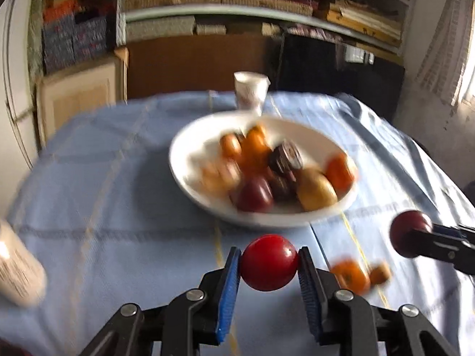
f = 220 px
[request] Suppose the image is rotated 180 degrees. Which of the small red fruit at x=268, y=261 or the paper cup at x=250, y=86 would end up nearer the bottom edge?
[reply] The paper cup.
[request] After rotating the image 180 degrees, would the paper cup be shown higher than the small red fruit at x=268, y=261?
[reply] No.
